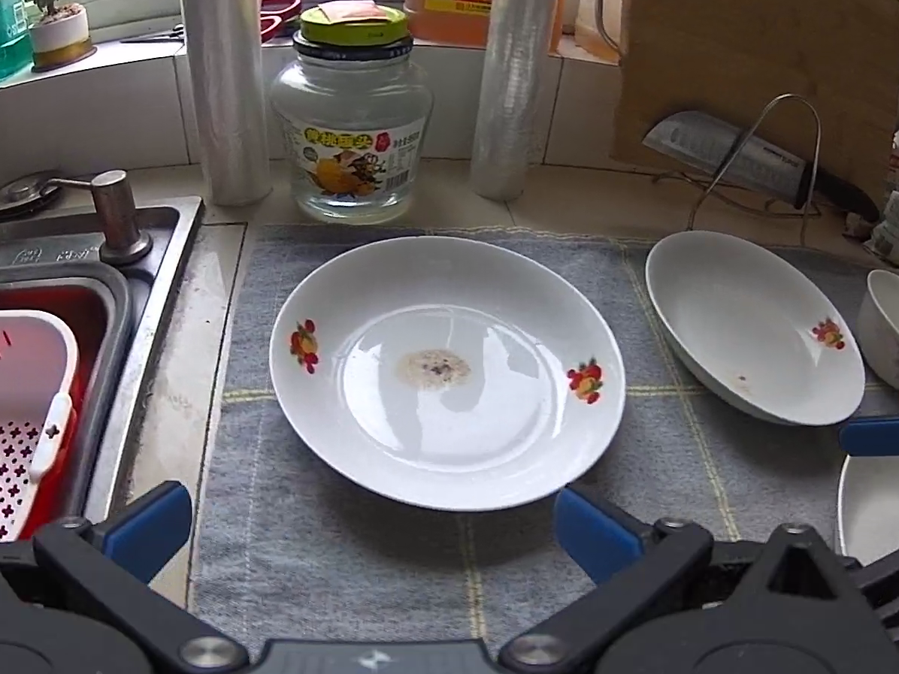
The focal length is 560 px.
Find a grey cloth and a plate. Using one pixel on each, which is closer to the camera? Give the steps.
Grey cloth: at (303, 553), depth ≈ 22.7 cm
Plate: at (449, 373), depth ≈ 29.2 cm
Comparison: 22.7 < 29.2
Closer to the camera: grey cloth
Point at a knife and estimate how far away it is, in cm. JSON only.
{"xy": [695, 139], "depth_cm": 36.1}
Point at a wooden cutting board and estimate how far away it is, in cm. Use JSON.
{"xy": [737, 13], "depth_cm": 31.2}
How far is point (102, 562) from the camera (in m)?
0.078
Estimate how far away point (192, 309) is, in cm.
33.2
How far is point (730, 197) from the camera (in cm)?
46.0
